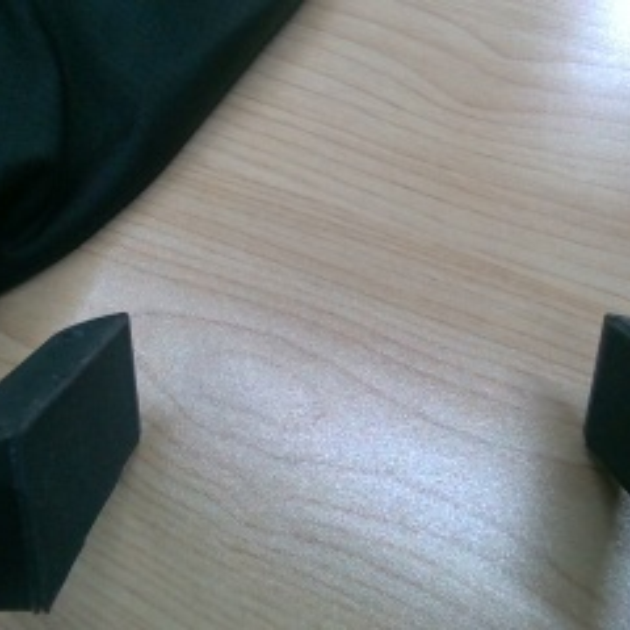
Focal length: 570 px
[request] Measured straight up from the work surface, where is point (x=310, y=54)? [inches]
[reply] It's 0.0in up.
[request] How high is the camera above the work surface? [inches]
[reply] It's 4.0in up.
